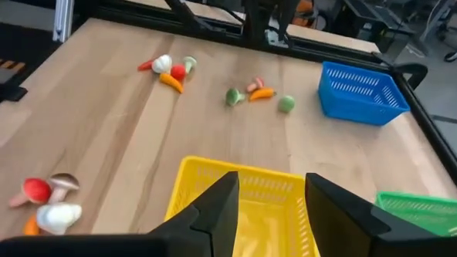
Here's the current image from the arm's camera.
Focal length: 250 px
If someone wants the gripper to back off from the garlic bulb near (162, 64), which way, right or left, should they move it in the camera's view?
Answer:
Right.
Suppose the red-capped mushroom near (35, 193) gets nudged to the left in the picture; would it end up more centred?
Answer:
No.
Which way should the gripper drift, right or left, to bump into the red-capped mushroom?
Answer:
Left.
If the photo were a map with north at the top, would the garlic bulb be north of the red-capped mushroom?
Answer:
Yes.
A robot ignoring depth compares the image sizes of the garlic bulb and the red-capped mushroom. Would it overestimate or underestimate the true size of the garlic bulb relative to the red-capped mushroom?
Answer:
Underestimate.
If the garlic bulb were moved to the opposite side of the gripper, would it then be to the right of the gripper from the camera's view?
Answer:
Yes.
